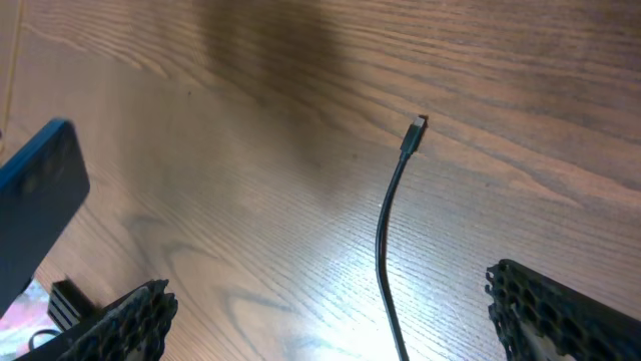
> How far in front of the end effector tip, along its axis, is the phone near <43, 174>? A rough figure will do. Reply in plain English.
Projected onto the approach axis, the distance from the fingertips to the phone near <43, 174> comes to 10 cm.
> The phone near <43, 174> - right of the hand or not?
nope
